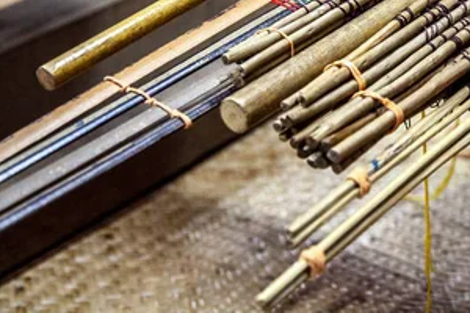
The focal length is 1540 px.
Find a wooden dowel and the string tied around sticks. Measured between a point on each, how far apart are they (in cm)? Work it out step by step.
Wooden dowel: pixel (384, 11), depth ≈ 109.2 cm
String tied around sticks: pixel (151, 100), depth ≈ 102.8 cm
Gap across the image ≈ 16.5 cm
Depth gap = 109.2 − 102.8 = 6.4 cm
Distance = √(gap across the image² + depth gap²) = √(16.5² + 6.4²) = 17.7 cm
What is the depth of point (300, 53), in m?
1.044
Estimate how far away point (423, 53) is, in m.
1.052
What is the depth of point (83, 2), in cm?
147.2
